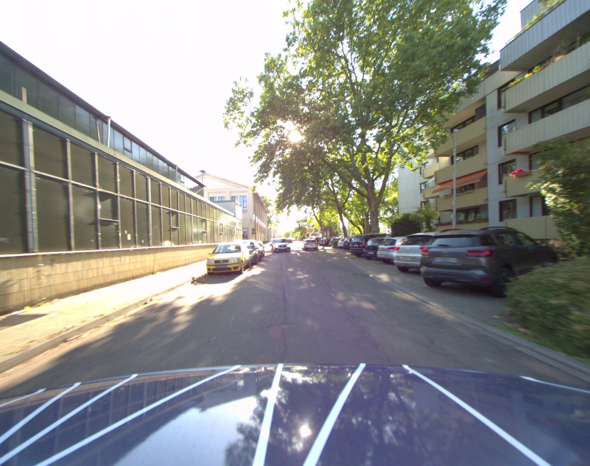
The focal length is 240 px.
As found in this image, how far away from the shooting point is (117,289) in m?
7.66

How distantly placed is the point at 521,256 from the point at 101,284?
38.5 feet

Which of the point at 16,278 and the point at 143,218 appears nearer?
the point at 16,278

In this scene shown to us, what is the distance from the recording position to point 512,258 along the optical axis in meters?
6.24

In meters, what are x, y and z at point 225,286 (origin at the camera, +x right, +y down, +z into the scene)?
(-2.68, 2.01, 8.96)

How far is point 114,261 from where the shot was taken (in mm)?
7779

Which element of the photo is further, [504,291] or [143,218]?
[143,218]

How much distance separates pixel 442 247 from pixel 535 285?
2.01 m

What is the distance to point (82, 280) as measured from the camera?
21.1ft

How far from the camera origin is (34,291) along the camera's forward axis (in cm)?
512

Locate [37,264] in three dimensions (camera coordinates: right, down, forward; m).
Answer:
(-6.00, 0.73, 5.24)

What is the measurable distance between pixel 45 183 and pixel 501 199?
82.0ft

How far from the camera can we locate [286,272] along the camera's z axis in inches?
463

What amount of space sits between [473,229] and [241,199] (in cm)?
3535

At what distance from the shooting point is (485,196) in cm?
2017

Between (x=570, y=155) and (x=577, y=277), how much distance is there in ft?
25.2

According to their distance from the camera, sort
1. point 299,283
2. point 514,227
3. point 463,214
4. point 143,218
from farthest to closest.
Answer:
point 463,214, point 514,227, point 143,218, point 299,283

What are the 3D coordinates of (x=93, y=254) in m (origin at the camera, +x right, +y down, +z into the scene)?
(-6.20, 0.66, 7.01)

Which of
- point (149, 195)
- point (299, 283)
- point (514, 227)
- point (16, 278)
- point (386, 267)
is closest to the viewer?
point (16, 278)

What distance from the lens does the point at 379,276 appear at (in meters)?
10.7

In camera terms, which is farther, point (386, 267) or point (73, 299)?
point (386, 267)

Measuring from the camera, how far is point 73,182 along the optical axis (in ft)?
21.4

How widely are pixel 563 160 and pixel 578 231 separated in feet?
8.69
